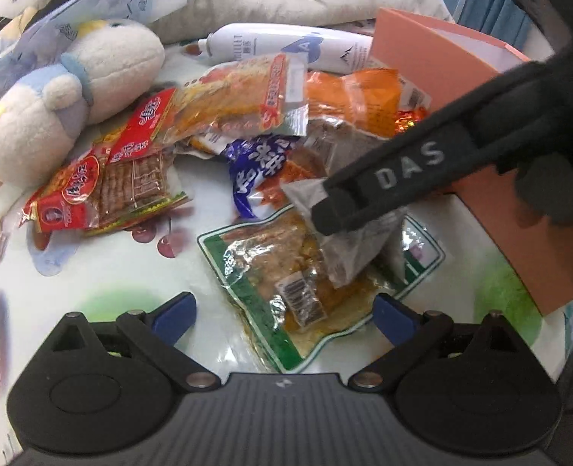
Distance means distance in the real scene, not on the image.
(1) Distance between the point at 318,316 and the point at 132,381 please
Solution: about 11.0 cm
(2) How far off is the point at 517,273 from the point at 104,332?
Solution: about 28.1 cm
(3) What's the distance to the point at 517,273 from the camera position?
Solution: about 18.1 cm
(4) I'm checking: the point at 99,304 further than 30 cm from the camera? Return a boolean.
Solution: false
(5) From where this photo was taken, how far away is the point at 104,332?
Solution: about 7.9 cm
